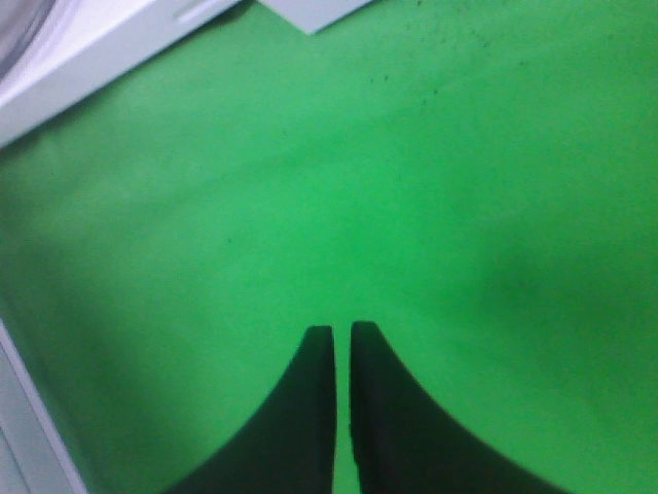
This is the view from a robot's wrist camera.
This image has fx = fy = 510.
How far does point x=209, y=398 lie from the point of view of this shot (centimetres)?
About 24.1cm.
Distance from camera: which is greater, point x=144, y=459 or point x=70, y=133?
Point x=70, y=133 is farther.
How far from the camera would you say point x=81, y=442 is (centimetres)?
28.1cm.
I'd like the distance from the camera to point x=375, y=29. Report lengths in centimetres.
Maybe 21.2cm.
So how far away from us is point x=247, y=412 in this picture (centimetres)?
I'd say 7.8cm.
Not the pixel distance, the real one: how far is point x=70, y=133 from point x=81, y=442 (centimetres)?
Roughly 17.4cm.
